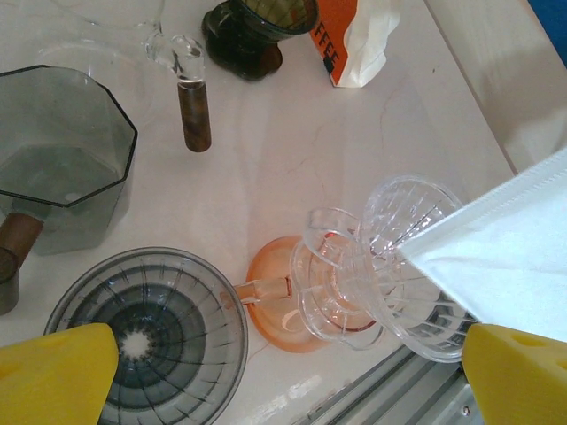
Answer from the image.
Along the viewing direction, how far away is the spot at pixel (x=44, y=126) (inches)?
9.7 in.
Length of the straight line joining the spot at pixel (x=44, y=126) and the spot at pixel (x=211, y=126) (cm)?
14.3 cm.
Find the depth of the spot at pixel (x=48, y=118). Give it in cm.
23.6 cm.
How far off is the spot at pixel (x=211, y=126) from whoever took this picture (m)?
0.347 m.
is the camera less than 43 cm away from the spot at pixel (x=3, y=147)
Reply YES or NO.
YES.
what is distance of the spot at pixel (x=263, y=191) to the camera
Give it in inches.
13.8 in.
